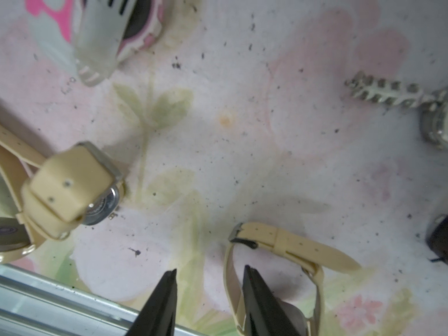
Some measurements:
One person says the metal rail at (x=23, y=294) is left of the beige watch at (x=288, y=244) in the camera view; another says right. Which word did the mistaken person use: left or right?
right
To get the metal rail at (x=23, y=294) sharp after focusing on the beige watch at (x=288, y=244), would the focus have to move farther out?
yes
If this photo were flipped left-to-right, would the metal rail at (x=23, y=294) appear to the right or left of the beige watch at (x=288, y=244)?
right
